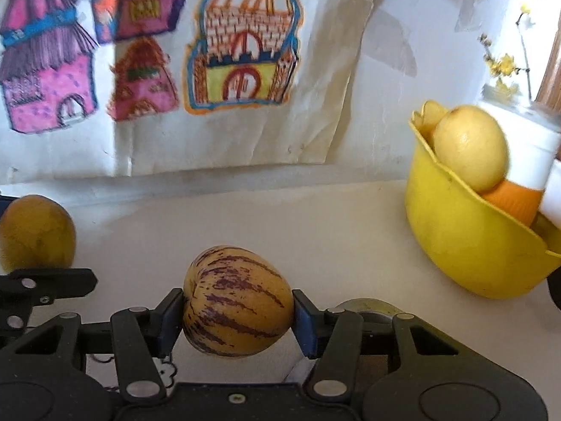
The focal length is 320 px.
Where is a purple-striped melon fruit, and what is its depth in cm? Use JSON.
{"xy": [239, 302], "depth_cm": 11.1}
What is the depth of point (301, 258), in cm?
23.6
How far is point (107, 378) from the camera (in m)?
0.151
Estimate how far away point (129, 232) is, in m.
0.235
